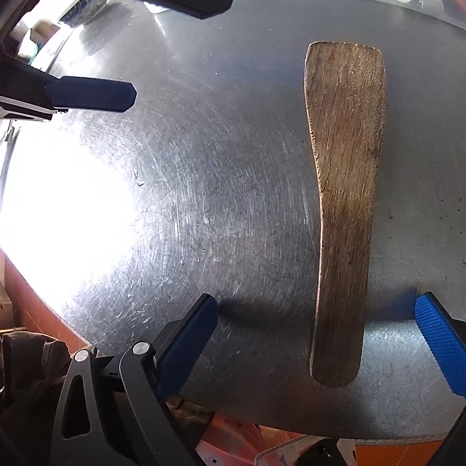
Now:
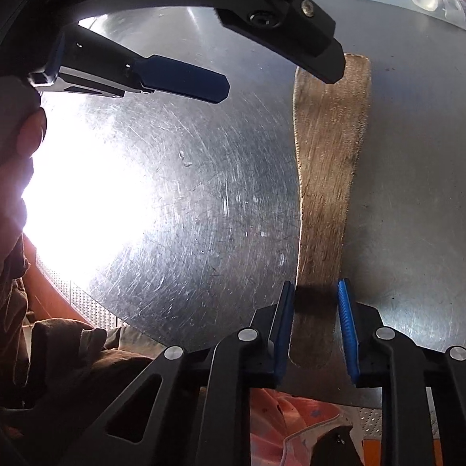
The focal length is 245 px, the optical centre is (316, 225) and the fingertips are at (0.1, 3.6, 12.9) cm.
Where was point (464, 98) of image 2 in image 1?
[450, 93]
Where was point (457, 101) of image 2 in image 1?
[443, 96]
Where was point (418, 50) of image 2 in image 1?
[393, 44]
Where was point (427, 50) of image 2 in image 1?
[403, 44]
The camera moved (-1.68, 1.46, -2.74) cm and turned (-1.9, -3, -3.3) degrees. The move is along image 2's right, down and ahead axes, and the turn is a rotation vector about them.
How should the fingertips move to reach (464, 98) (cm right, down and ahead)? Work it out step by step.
Match in image 1: (450, 93)
Lens distortion: too large to triangulate
Depth by eye ≈ 16.6 cm
Right of the camera ≈ 13.1 cm
Down from the camera ≈ -11.3 cm
Offset = (right, down, depth) − fingertips = (13.1, -11.3, 16.6) − (0.1, 3.6, 12.9) = (13.0, -14.9, 3.7) cm
Would closing now pinch that exact spot? no
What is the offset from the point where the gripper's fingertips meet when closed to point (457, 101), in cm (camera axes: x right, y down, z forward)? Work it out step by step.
Match in image 1: (443, 96)
Lens distortion: too large to triangulate
Depth by eye ≈ 16.6 cm
Right of the camera ≈ 12.2 cm
Down from the camera ≈ -10.8 cm
Offset = (right, down, depth) − fingertips = (12.2, -10.8, 16.6) − (0.1, 3.6, 12.9) = (12.1, -14.4, 3.7) cm
Would closing now pinch that exact spot? no
